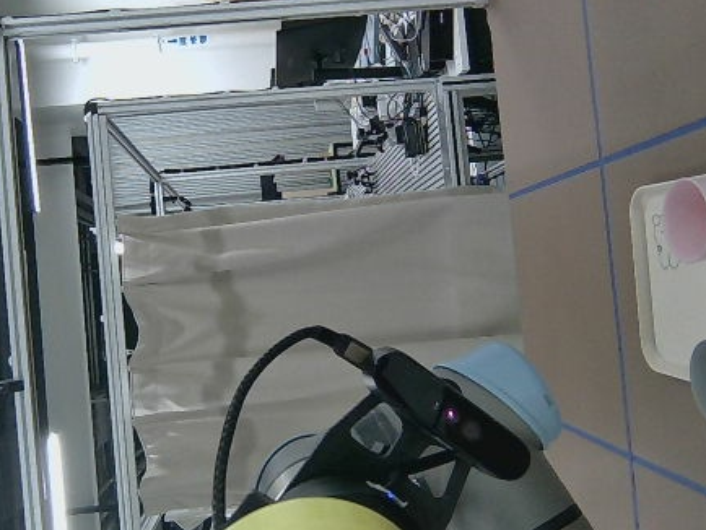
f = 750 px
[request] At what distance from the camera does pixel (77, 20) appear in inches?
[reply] approximately 53.4 in
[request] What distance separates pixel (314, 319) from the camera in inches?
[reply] approximately 77.8 in
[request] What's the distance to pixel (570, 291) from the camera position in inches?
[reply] approximately 46.9 in
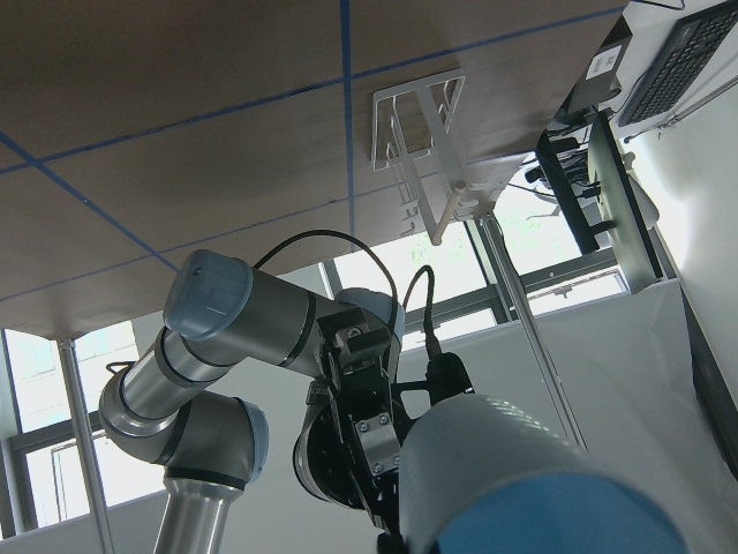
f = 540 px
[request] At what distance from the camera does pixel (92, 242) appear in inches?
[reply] approximately 35.4 in
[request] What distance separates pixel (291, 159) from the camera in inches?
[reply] approximately 33.3 in
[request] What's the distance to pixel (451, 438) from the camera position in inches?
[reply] approximately 6.3 in
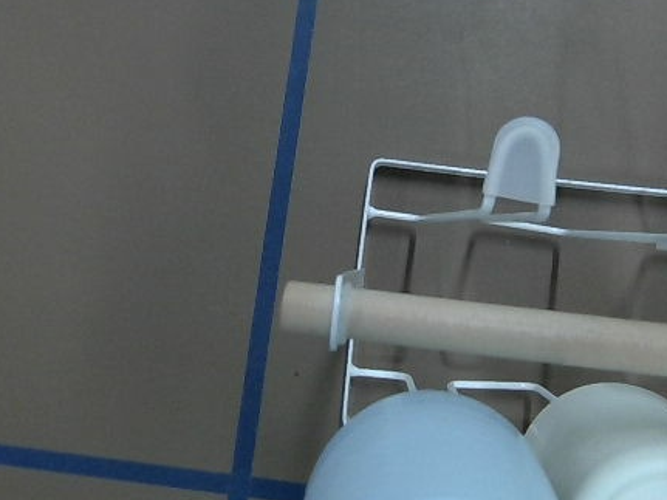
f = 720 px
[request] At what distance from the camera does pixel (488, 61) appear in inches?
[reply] approximately 14.2 in
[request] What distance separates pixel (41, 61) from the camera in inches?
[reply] approximately 15.1 in
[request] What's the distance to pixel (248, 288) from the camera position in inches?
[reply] approximately 14.5 in
